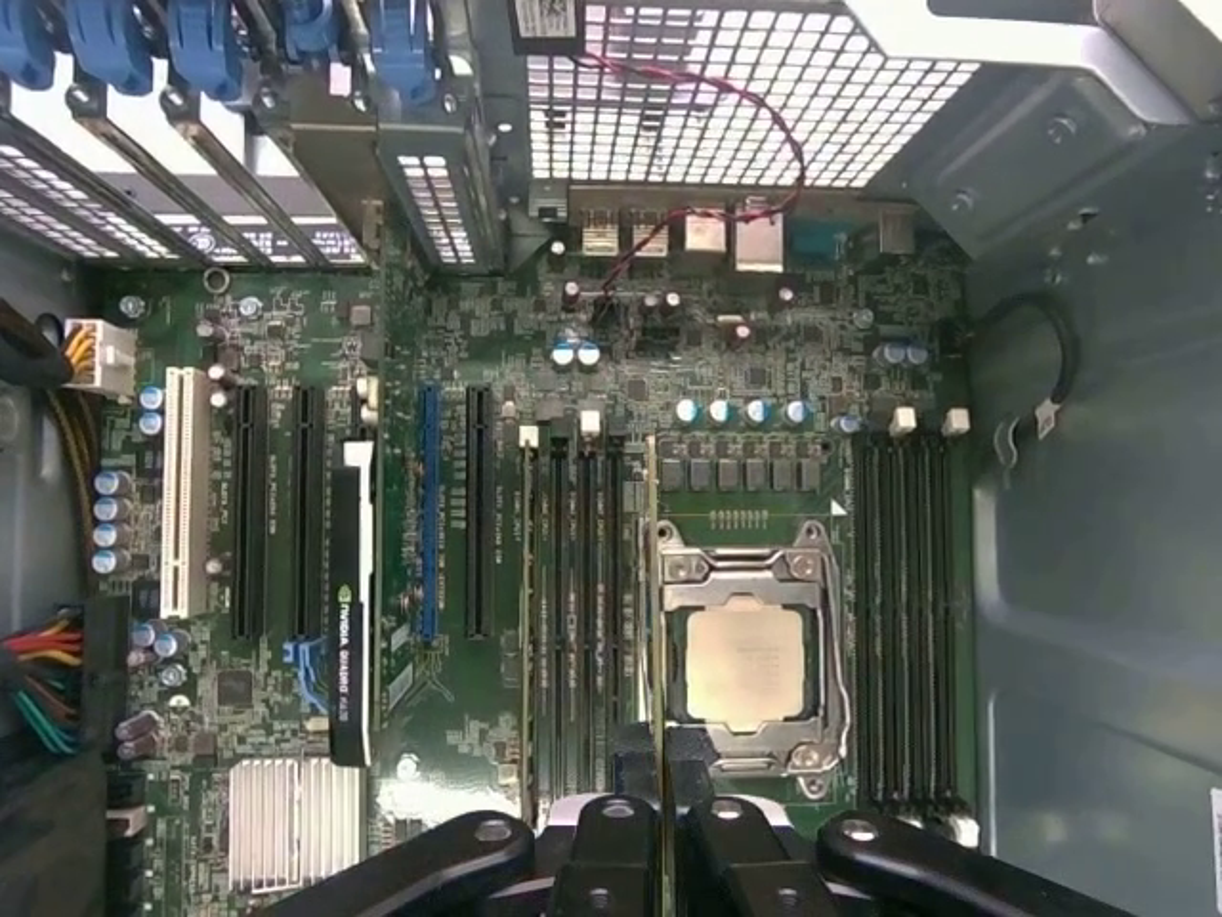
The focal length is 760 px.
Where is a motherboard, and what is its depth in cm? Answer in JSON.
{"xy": [455, 545], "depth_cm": 27.5}
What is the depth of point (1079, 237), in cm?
22.0
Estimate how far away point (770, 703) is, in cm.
27.3
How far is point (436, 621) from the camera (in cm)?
27.3
